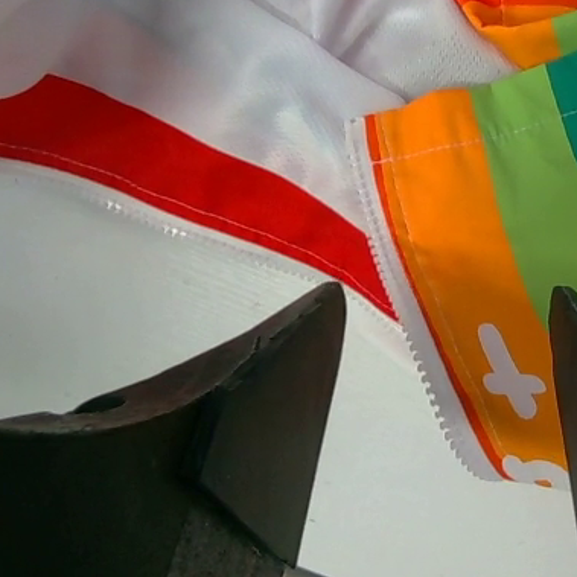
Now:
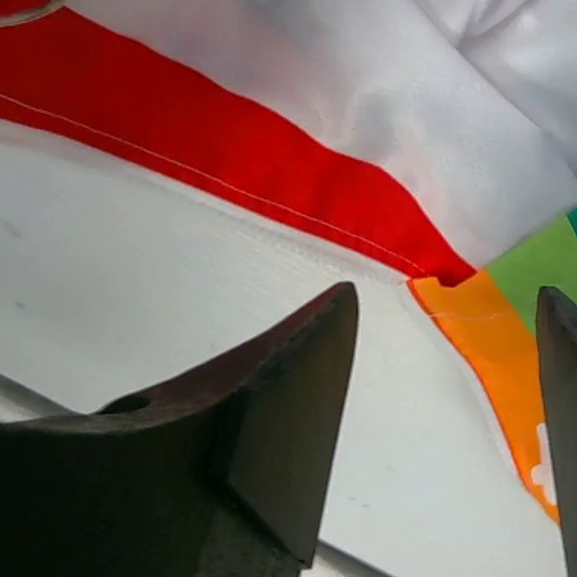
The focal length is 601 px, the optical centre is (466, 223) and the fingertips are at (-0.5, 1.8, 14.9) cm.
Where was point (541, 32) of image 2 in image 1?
[384, 56]
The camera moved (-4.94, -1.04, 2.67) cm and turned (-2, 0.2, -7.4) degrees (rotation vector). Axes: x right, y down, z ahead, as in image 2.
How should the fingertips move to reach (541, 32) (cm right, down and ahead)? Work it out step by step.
Same point in image 1: (384, 56)
Lens distortion: small
Corrected for the turn = (384, 56) rotated by (2, -0.2, 7.4) degrees = (405, 24)
Parallax in x = 405 - 541 = -136 px
Pixels from centre = 405 - 466 = -61 px
Depth = (focal length * move right - pixels from centre * move ahead) / parallax = (601 * (-4.94) - (-61) * 2.67) / (-136) = (-2968.94 - (-162.87)) / (-136) = -2806.07 / (-136) = 20.6 cm
Right of the camera = (x - centre x) * depth / focal length = (541 - 466) * 20.6 / 601 = 2.6 cm
Down from the camera = (y - centre y) * depth / focal length = (32 - 223) * 20.6 / 601 = -6.5 cm
From the fingertips = (right, down, depth) - fingertips = (2.6, -6.5, 20.6) - (-0.5, 1.8, 14.9) = (3.1, -8.3, 5.7) cm
Between the fingers? no
